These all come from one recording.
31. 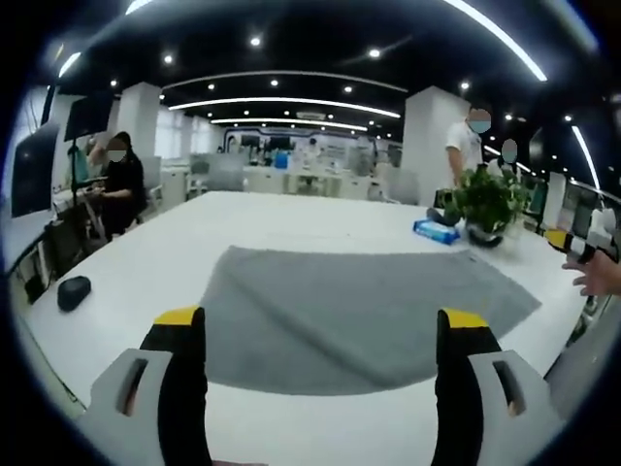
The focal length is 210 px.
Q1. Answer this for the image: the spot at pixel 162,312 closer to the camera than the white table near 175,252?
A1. Yes

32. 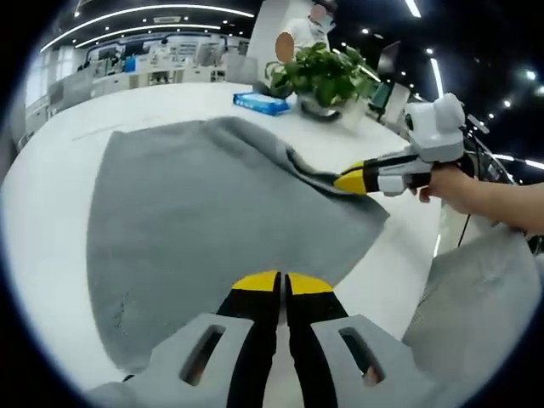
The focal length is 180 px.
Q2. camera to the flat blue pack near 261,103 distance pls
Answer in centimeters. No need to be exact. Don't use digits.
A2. Forty-nine centimetres

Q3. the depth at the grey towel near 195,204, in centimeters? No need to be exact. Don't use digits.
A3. Eighteen centimetres

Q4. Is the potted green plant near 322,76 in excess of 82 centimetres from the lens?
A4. No

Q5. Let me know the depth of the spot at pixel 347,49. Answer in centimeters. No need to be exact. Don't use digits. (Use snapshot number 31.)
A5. Two hundred thirty-four centimetres

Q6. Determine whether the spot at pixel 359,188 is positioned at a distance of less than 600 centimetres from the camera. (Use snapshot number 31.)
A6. Yes

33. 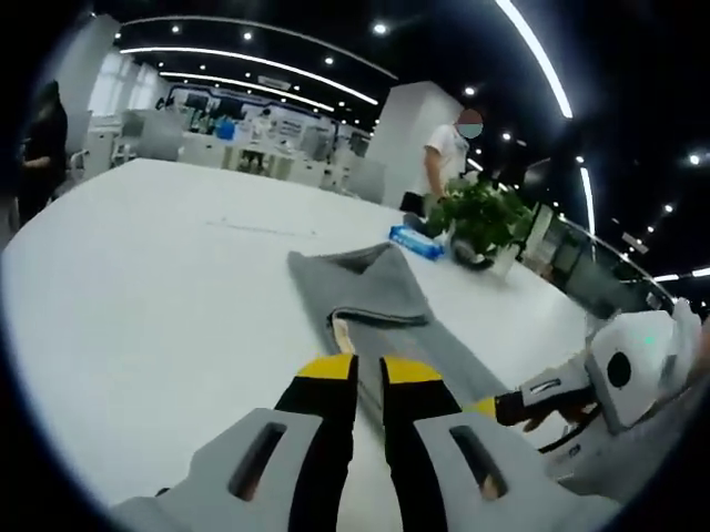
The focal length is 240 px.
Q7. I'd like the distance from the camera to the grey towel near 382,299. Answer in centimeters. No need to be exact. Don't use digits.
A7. Twenty-nine centimetres

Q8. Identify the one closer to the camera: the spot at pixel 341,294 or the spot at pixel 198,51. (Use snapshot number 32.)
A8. The spot at pixel 341,294

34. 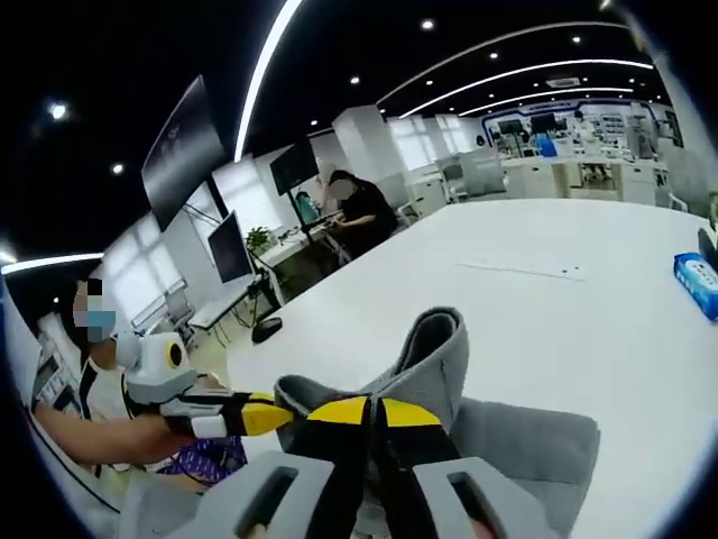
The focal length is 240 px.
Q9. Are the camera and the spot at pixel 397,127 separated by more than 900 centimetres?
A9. No

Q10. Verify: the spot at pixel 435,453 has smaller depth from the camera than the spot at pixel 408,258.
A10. Yes

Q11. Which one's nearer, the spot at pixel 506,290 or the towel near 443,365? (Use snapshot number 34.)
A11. The towel near 443,365

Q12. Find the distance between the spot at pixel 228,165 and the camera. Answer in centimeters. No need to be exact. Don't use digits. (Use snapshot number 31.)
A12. Two hundred twenty-one centimetres

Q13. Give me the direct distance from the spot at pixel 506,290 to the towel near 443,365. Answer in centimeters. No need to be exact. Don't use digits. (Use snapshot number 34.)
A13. Thirty-two centimetres

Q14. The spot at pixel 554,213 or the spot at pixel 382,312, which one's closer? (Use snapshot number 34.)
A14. The spot at pixel 382,312

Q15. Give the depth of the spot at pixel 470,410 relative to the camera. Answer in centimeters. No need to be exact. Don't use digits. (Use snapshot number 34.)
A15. Twenty-one centimetres

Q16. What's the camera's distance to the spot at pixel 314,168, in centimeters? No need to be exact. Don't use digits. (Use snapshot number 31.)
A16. Three hundred thirty-seven centimetres

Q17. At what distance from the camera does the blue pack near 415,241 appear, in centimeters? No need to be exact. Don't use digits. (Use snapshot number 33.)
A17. Sixty-eight centimetres

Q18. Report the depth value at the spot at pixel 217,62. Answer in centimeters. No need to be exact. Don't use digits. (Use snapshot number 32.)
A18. Two hundred thirty-five centimetres

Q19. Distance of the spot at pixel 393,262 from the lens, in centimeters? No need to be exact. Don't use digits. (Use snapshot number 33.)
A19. Thirty-six centimetres

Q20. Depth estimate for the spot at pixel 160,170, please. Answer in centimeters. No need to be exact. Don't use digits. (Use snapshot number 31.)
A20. One hundred sixty-seven centimetres

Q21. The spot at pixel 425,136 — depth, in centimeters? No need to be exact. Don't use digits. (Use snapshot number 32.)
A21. Fourteen centimetres

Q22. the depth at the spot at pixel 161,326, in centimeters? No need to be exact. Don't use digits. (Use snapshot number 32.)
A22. Eight centimetres

